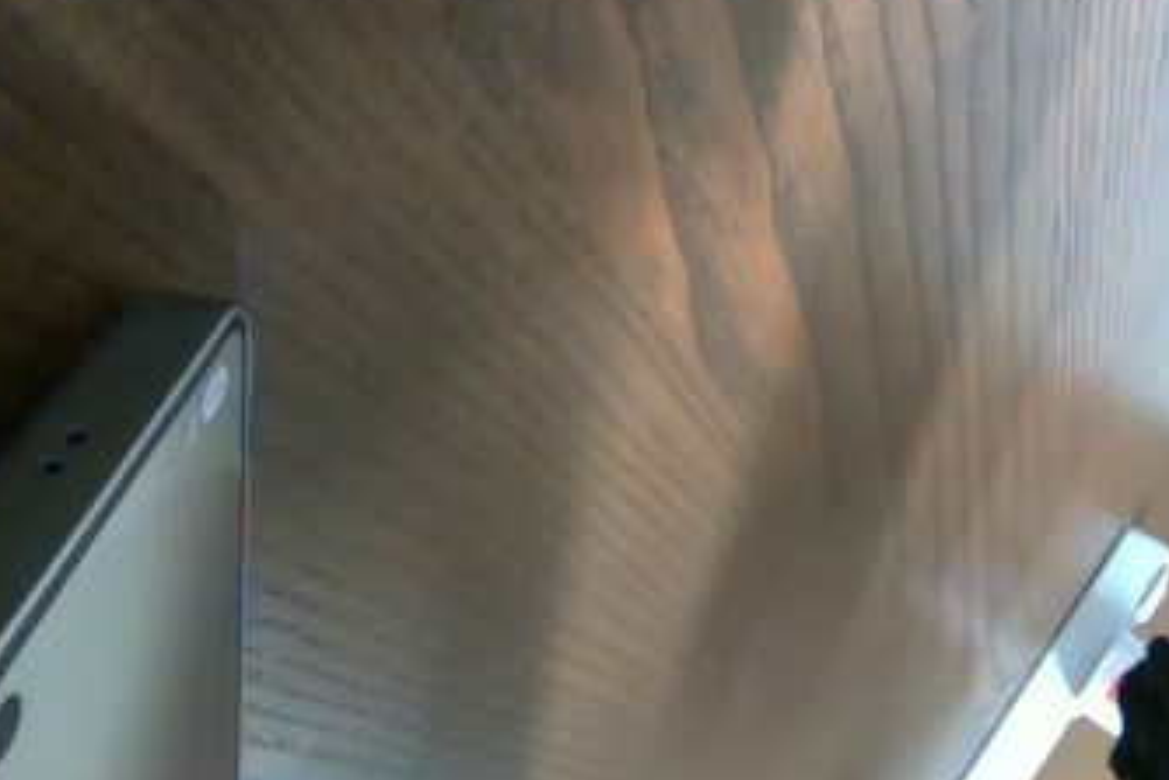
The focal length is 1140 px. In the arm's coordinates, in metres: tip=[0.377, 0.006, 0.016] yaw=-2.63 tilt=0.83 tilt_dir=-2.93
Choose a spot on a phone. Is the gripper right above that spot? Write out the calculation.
Phone: at (50, 648)
Spot straight below the gripper: (318, 479)
Gap right in the picture ≈ -0.031 m
Gap up in the picture ≈ 0.027 m, ignoring height (the point only appears below the landing spot because of the viewpoint)
Picture right, in the arm's axes = (cos(yaw), sin(yaw)) = (cos(-2.63), sin(-2.63)) = (-0.872, -0.490)
Picture up, in the arm's axes = (-sin(yaw), cos(yaw)) = (0.490, -0.872)
Move = gap right * picture right + gap up * picture up = -0.031 * (-0.872, -0.490) + 0.027 * (0.490, -0.872) = (0.040, -0.008) m
New position = tip + move = (0.377, 0.006) + (0.040, -0.008) = (0.417, -0.002) m
Distance to move = sqrt(0.040^2 + (-0.008)^2) = 0.041 m
Lined up (within 0.02 m)? 0.041 >= 0.02, so no
